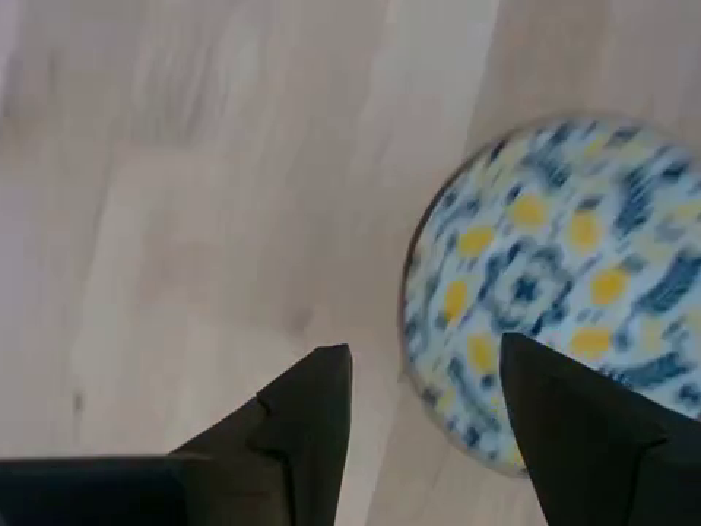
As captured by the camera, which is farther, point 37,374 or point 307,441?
point 37,374

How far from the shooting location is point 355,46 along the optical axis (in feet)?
0.659

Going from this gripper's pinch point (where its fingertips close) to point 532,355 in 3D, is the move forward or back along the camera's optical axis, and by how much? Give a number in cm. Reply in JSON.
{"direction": "back", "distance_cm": 1.9}

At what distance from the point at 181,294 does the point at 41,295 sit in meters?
0.057

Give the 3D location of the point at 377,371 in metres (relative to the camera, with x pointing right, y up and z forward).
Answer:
(0.013, -0.050, 0.216)

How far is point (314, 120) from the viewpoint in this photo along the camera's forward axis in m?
0.203

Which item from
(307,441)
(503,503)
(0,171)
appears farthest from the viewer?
(503,503)

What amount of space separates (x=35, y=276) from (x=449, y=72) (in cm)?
19.5

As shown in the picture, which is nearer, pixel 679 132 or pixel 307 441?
pixel 307 441

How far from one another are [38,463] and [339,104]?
18.6cm

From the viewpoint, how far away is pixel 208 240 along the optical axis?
0.674ft

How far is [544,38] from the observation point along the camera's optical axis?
0.668ft

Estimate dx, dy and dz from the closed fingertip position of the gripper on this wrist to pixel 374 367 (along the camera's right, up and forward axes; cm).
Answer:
(-0.5, -2.8, 10.7)

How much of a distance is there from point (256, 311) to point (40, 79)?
0.127m

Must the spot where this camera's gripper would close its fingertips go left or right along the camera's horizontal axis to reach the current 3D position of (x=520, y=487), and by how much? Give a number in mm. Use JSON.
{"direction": "right", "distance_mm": 68}

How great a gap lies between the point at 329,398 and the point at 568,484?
0.135ft

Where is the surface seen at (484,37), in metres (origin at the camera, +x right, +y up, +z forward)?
(0.058, 0.098, 0.202)

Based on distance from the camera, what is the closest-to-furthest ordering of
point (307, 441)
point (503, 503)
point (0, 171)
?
point (307, 441), point (0, 171), point (503, 503)

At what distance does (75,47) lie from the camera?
0.195 metres

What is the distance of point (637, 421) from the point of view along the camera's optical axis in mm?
62

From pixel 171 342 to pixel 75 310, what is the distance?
0.042 meters

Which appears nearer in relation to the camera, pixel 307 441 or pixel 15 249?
pixel 307 441

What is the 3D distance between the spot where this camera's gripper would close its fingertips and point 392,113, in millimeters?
127

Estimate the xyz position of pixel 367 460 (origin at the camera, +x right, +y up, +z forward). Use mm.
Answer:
(8, -93, 221)

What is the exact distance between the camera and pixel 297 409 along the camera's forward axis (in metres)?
0.071

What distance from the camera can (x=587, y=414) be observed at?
0.067 meters

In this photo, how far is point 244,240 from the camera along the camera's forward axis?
206 mm
